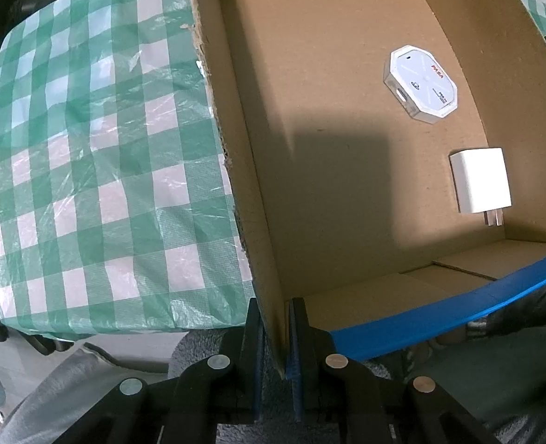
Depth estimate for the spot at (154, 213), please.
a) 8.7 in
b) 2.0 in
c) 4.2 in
a)
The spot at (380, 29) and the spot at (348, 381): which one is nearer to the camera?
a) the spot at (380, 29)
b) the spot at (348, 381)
b)
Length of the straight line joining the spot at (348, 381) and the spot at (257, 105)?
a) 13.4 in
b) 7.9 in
b)
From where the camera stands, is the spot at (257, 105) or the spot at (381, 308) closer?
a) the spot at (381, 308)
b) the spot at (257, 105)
a)
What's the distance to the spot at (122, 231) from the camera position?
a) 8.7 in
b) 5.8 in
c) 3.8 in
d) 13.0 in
a)
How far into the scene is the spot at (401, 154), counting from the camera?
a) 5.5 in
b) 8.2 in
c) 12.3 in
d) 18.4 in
b)
